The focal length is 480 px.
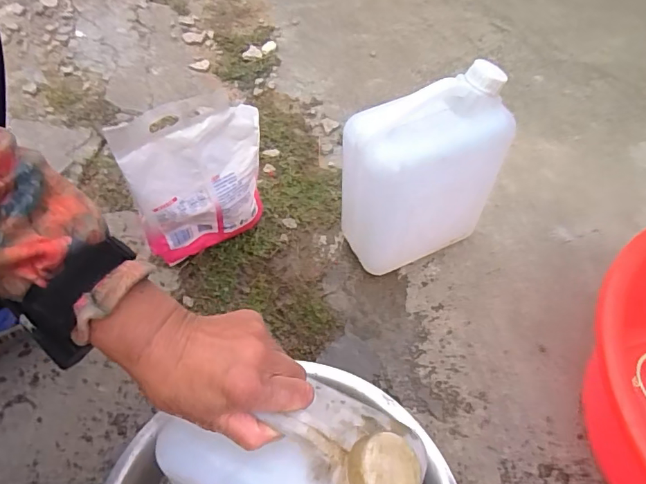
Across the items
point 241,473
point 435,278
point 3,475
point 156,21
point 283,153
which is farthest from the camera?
point 156,21

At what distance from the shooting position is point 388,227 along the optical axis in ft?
2.037

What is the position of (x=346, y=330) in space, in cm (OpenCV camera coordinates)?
(3.3, 12.5, 66.9)

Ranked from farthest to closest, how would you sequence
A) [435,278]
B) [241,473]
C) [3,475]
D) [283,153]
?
[283,153] > [435,278] > [3,475] > [241,473]

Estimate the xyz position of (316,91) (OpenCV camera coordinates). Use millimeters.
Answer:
(-14, -293, 925)

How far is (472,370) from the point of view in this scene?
0.634 meters

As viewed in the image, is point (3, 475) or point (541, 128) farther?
point (541, 128)

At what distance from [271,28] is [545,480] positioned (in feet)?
3.116

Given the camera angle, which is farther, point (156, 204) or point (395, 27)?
point (395, 27)

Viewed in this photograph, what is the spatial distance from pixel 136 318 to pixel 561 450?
529 millimetres

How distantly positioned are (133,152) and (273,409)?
1.086ft

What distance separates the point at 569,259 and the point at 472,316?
19.1 centimetres

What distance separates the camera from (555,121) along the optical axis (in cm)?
89.9

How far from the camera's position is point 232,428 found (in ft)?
1.046

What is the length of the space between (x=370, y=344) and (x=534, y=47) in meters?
0.768

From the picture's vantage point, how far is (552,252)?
737 mm

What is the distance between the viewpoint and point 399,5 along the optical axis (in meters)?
1.087

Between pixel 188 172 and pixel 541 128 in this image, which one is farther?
pixel 541 128

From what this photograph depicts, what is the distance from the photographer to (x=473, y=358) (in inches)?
25.29

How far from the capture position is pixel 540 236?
751 mm

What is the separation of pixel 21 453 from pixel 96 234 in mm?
396

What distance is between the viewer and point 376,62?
97.5 centimetres

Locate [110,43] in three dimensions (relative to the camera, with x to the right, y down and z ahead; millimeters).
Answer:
(-433, -405, 968)
